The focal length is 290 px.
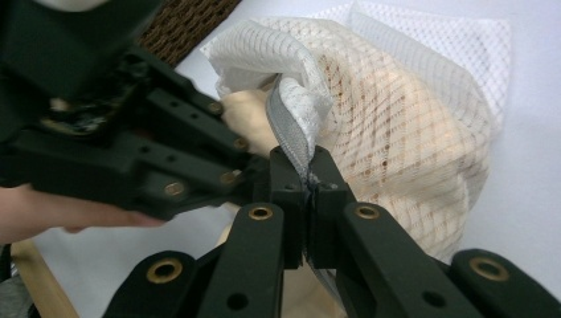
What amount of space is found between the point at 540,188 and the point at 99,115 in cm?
25.3

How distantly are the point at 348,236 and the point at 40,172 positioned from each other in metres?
0.101

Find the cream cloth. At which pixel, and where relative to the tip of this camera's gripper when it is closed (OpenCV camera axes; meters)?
[248,113], offset (-0.023, -0.029, 0.015)

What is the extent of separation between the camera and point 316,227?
0.265 feet

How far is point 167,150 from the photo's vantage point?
0.114 meters

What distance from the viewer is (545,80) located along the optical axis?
0.220 m

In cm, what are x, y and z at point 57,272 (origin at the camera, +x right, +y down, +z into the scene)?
(-21.3, 10.8, 27.4)

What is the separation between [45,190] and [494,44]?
0.327 m

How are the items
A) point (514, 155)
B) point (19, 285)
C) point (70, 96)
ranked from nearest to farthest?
point (70, 96), point (514, 155), point (19, 285)

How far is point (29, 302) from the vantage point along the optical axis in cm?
30.2

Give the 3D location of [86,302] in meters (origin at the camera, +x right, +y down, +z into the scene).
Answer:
(-0.168, 0.125, 0.248)

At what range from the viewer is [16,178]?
9.6 cm

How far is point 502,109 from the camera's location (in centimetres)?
21.9

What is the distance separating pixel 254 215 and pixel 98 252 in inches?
10.45

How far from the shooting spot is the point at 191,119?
12.7cm

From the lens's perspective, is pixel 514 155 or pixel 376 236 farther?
pixel 514 155

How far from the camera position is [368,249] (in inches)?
2.38

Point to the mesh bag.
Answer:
(402, 113)

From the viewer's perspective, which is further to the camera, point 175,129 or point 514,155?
point 514,155
